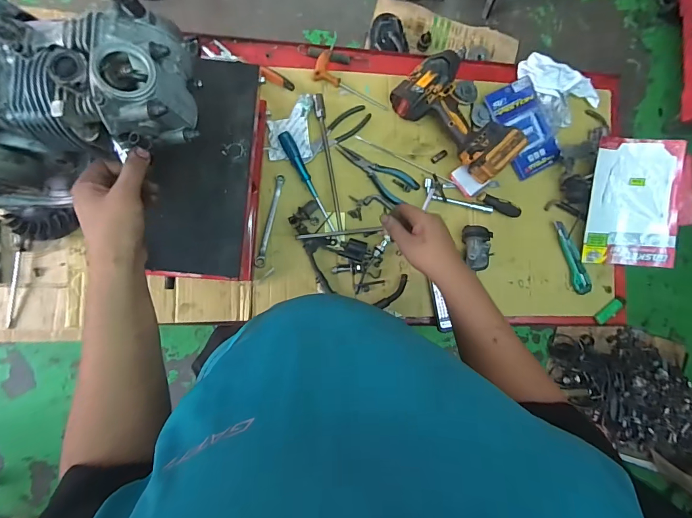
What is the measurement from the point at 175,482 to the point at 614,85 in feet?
3.88

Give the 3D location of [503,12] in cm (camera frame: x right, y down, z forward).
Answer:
(71.5, -111.8, 168.1)

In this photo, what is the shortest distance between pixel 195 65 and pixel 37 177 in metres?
0.28

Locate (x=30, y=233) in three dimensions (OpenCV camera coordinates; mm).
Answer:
(-584, -47, 686)

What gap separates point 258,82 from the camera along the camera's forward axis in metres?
0.63

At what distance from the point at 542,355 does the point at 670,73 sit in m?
1.44

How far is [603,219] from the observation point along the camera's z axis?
0.82 m

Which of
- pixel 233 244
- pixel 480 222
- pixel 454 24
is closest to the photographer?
pixel 233 244

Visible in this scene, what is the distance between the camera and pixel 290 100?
0.77 meters

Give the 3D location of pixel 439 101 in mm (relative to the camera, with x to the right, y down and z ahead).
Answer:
(194, -326, 767)

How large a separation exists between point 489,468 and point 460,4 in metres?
1.86

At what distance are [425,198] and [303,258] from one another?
29.0 centimetres

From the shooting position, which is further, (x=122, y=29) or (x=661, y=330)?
(x=661, y=330)

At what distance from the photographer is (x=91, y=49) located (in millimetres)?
360

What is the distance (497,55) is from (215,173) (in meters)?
1.52

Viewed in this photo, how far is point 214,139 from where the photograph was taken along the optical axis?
0.60 metres

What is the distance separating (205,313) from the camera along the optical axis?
28.90 inches

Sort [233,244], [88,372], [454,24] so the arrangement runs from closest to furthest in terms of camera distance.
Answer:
[88,372] → [233,244] → [454,24]

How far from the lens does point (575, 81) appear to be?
827mm

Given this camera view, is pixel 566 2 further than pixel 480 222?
Yes

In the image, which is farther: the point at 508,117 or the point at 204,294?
the point at 508,117

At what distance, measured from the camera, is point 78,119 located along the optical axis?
38.4 centimetres

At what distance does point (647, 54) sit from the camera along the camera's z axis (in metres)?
1.72
